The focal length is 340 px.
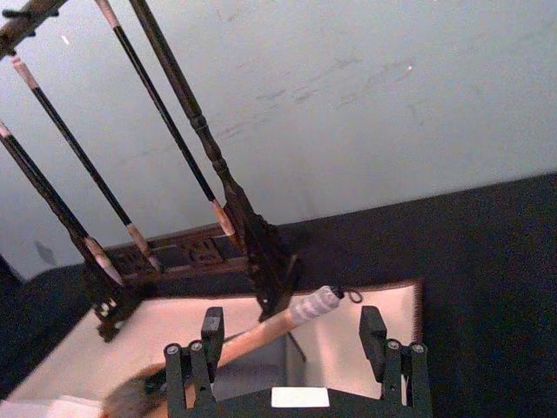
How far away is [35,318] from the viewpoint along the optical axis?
0.62 m

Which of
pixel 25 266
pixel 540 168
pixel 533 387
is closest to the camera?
pixel 533 387

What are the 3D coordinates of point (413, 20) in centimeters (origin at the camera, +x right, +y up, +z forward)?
(13.5, 18.5, 33.3)

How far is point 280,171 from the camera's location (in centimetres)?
47.8

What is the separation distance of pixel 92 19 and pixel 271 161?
0.30 meters

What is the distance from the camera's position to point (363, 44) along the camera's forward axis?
14.13 inches

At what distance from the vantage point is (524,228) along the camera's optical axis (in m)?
0.31

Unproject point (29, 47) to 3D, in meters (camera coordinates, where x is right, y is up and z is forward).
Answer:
(-0.369, 0.242, 0.507)

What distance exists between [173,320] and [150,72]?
32.8 centimetres

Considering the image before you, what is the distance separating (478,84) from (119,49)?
1.441 feet

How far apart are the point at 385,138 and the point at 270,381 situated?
0.30 m

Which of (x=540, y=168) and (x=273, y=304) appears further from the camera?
(x=540, y=168)

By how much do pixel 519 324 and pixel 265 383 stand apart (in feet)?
0.60

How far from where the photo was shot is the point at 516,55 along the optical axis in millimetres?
321

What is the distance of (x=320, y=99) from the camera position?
15.98 inches

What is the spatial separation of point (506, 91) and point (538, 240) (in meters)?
0.15

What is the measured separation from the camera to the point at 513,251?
11.61 inches

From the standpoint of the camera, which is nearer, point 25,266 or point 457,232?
point 457,232

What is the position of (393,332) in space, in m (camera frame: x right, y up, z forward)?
(0.094, -0.099, 0.274)

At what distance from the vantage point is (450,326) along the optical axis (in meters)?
0.26

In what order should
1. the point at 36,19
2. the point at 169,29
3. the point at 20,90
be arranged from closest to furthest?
the point at 36,19
the point at 169,29
the point at 20,90

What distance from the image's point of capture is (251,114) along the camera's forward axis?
0.45 meters
